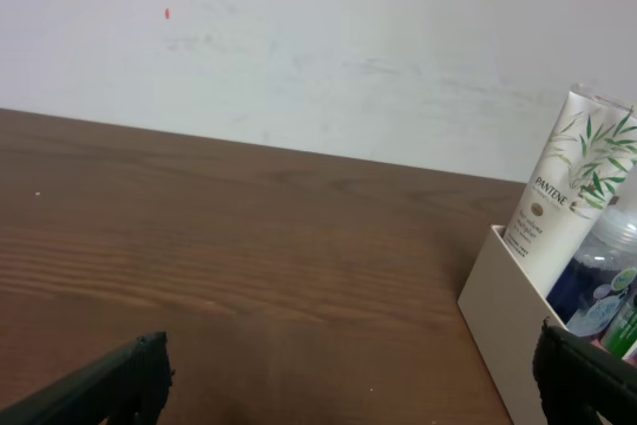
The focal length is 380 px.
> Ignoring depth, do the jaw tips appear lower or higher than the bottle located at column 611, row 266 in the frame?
Lower
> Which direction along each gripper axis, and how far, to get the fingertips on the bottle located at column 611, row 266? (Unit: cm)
20.6 to the right; 9.3 down; 17.5 forward
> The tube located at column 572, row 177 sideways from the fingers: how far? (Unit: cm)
15.2 to the right
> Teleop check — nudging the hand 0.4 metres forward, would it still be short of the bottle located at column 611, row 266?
Nope
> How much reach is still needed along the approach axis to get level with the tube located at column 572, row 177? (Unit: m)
0.169
